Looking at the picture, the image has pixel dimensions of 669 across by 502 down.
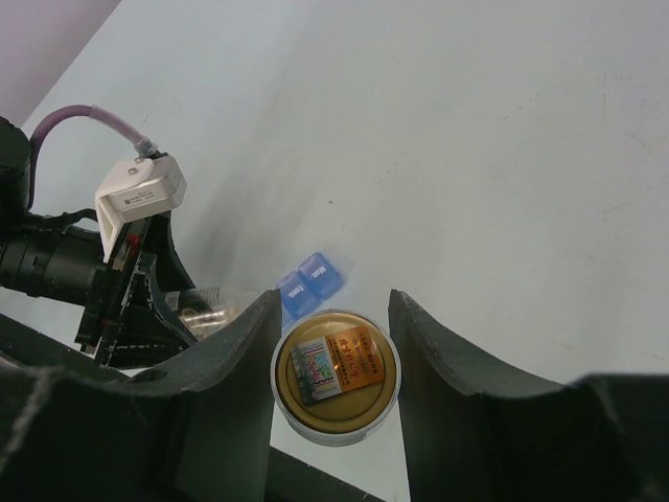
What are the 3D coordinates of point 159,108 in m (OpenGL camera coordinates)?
(-0.264, 0.214, -0.596)

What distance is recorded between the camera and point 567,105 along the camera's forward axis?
426 millimetres

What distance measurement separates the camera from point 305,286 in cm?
38.9

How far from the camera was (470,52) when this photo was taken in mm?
490

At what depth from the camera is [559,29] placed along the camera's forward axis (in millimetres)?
471

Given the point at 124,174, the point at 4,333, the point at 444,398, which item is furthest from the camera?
the point at 4,333

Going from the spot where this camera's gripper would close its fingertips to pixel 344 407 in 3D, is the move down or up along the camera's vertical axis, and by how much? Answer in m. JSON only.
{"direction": "down", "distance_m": 0.025}

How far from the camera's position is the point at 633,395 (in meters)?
0.033

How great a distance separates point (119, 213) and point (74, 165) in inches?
16.02

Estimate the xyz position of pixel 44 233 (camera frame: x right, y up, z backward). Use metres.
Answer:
(-0.207, 0.014, -0.283)

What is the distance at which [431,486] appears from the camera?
0.087m

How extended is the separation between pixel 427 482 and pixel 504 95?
1.500ft

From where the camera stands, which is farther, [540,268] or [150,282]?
[540,268]

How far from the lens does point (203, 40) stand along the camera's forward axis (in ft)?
2.105

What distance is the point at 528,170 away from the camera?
40.6 cm

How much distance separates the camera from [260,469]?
108 millimetres

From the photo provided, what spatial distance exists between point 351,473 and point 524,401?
332mm

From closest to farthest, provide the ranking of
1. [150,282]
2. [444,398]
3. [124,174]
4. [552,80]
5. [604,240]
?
1. [444,398]
2. [124,174]
3. [150,282]
4. [604,240]
5. [552,80]

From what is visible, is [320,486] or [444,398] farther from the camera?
[320,486]

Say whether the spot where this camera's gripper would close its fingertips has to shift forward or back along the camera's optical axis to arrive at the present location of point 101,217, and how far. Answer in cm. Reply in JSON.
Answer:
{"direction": "forward", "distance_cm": 12.1}

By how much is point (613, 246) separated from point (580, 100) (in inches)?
6.65

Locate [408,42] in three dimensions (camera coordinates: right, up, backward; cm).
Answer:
(8.9, 27.3, -52.4)

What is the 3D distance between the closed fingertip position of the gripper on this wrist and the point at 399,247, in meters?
0.264

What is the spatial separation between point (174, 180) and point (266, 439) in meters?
0.211

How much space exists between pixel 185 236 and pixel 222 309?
15.1cm

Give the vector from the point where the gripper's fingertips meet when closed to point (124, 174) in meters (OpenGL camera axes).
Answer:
(-0.140, 0.069, -0.118)

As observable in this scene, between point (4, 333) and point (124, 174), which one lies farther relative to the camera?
point (4, 333)
